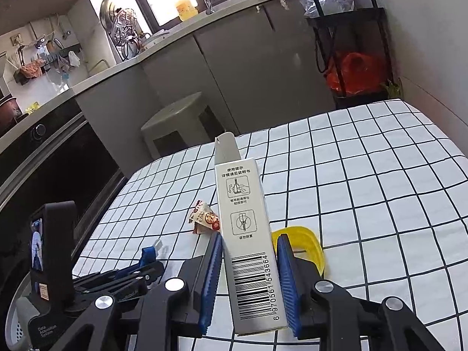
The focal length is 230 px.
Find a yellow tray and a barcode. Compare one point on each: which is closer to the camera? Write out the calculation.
Yellow tray: pixel (303, 238), depth ~ 21.8 cm
Barcode: pixel (250, 271), depth ~ 10.3 cm
Compare the depths: 10.3 < 21.8
Closer: barcode
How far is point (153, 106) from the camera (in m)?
1.093
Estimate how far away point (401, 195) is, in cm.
21.5
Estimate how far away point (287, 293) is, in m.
0.085
